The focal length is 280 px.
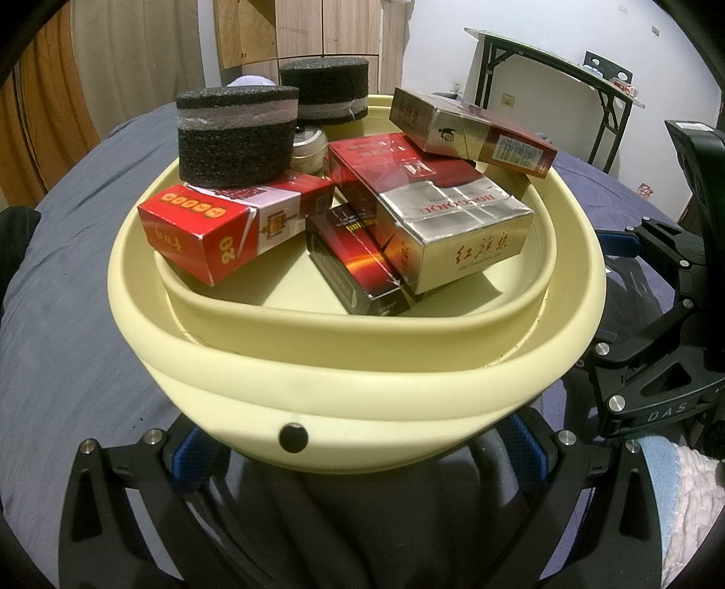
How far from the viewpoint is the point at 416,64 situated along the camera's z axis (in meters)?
1.360

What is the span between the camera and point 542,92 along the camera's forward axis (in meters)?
1.147

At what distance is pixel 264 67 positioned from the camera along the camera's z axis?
47.56 inches

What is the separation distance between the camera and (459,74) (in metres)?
1.324

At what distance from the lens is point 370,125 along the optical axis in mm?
212

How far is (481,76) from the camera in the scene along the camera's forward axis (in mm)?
1259

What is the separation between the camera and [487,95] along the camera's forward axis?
1.341 metres

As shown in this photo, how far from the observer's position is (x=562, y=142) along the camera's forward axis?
1.305m

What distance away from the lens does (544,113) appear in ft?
4.067
